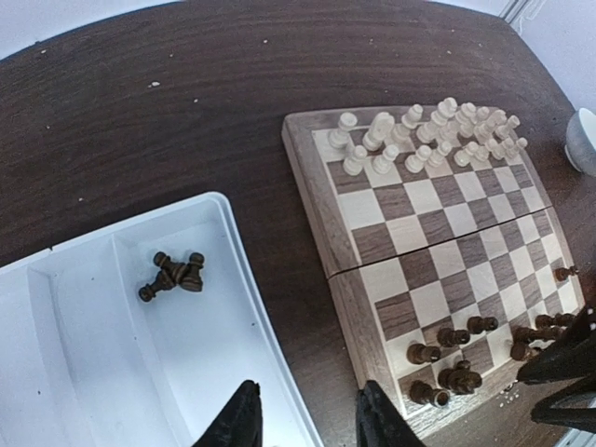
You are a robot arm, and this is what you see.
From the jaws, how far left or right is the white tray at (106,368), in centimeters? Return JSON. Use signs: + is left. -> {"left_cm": 15.0}
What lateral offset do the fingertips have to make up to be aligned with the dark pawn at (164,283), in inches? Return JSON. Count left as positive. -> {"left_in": 4.0}
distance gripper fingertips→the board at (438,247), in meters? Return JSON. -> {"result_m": 0.189}
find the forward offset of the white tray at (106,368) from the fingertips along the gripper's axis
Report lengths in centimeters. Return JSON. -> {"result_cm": 6.3}
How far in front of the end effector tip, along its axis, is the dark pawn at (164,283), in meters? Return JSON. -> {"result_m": 0.105}
